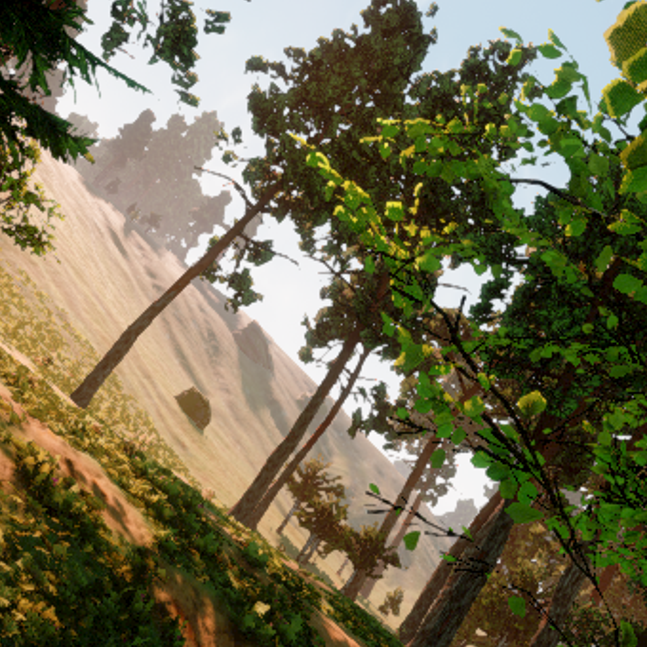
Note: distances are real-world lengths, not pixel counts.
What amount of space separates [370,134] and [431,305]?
23.5 m

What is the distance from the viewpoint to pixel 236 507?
93.7 feet

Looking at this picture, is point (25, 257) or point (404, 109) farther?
point (25, 257)

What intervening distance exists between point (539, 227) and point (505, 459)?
735 inches

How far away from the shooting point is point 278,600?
39.4 ft

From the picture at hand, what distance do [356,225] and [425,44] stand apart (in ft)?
93.9

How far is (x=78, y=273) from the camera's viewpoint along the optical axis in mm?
51338

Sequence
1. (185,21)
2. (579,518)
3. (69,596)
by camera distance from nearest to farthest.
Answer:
(69,596) → (579,518) → (185,21)

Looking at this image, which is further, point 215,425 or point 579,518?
point 215,425

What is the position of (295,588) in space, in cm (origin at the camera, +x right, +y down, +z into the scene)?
(-70, 645, 1413)

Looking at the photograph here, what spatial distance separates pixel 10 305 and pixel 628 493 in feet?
94.7

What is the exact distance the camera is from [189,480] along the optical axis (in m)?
33.9

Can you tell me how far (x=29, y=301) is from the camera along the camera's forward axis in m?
33.1

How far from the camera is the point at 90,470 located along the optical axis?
10.5 m

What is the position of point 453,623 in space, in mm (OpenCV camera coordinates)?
(3758, 8869, 17622)

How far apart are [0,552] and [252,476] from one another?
65542 millimetres

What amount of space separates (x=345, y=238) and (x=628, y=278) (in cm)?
2411

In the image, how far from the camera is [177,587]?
928 centimetres

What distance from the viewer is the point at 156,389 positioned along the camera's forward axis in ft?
161

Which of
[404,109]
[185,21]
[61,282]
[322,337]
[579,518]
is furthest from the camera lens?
[61,282]

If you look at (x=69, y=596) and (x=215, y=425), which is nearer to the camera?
(x=69, y=596)

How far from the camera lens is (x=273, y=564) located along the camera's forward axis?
588 inches

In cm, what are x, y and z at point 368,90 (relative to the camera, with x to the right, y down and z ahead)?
(180, -1043, 2953)
